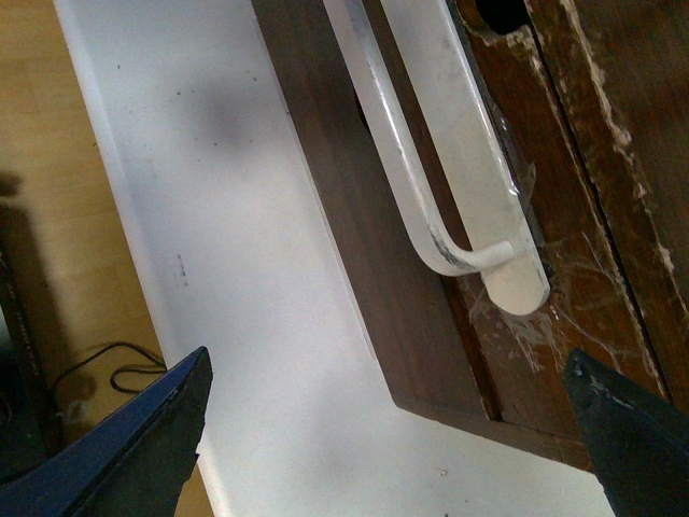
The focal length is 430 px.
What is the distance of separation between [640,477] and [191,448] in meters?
0.088

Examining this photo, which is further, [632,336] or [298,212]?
[298,212]

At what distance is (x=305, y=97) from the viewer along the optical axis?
277mm

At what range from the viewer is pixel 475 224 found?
16.4 centimetres

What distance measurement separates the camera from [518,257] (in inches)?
5.96

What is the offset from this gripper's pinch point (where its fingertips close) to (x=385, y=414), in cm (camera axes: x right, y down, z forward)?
(2.1, 8.5, 20.4)

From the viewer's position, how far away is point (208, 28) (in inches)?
11.91

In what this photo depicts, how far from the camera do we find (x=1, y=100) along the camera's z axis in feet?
2.984

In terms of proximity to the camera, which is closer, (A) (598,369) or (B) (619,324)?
(A) (598,369)

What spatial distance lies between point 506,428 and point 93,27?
0.340 meters

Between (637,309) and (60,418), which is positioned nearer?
(637,309)

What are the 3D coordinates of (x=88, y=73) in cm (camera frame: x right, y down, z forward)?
(-16.4, -12.2, 27.2)

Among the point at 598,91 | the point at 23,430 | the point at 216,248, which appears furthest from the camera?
the point at 23,430

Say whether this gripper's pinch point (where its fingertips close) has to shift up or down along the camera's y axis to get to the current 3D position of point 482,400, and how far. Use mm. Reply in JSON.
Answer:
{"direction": "down", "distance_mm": 41}

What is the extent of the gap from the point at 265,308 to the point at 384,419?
116mm

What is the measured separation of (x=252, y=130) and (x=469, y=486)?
307mm

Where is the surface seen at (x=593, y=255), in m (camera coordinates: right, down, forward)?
(0.076, -0.002, 0.130)

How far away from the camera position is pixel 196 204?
28.0 centimetres

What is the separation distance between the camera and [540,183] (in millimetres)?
139

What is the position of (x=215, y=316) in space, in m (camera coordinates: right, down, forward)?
(-0.082, 0.034, 0.273)

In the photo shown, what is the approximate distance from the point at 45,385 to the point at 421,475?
82.4 centimetres

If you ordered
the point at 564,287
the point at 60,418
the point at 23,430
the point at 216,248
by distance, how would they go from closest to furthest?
the point at 564,287
the point at 216,248
the point at 23,430
the point at 60,418

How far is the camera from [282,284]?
29.2 centimetres

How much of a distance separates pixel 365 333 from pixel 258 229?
4.10 inches

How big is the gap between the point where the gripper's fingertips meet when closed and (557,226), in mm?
80

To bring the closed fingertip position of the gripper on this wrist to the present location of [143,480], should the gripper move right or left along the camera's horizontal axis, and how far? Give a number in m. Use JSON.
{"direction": "left", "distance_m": 0.042}

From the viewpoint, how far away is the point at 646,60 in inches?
4.88
